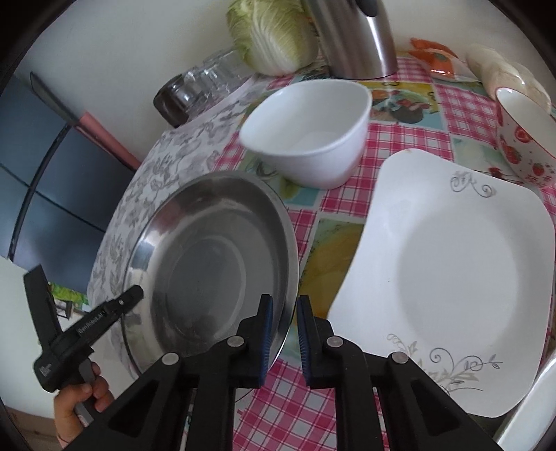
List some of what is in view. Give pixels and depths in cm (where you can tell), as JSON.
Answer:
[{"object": "white square plate", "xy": [459, 278], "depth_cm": 10.9}, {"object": "plain white bowl", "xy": [309, 139], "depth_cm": 21.7}, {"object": "round steel plate", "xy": [209, 250], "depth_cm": 20.9}, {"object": "strawberry-patterned bowl", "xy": [521, 146]}]

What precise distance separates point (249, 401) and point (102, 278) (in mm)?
400

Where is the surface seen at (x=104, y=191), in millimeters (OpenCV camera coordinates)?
(-1051, -314, 910)

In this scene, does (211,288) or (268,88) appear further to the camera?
(268,88)

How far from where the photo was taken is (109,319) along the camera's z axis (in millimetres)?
147

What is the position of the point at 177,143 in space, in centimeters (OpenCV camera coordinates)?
(-22.2, -21.5, 38.0)

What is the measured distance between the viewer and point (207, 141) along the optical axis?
32.0 centimetres

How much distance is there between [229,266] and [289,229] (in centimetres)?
7.6

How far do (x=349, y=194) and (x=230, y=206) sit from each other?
11.4 cm

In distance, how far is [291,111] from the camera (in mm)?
197

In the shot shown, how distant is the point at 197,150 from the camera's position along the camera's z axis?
1.048 feet

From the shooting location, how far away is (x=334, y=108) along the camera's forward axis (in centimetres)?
17.6

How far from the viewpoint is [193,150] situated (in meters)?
0.327

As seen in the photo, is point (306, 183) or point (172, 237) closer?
point (306, 183)

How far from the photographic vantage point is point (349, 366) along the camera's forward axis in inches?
2.44

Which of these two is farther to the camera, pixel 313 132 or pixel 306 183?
pixel 313 132

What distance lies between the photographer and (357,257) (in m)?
0.125

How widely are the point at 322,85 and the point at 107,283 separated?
0.462 m
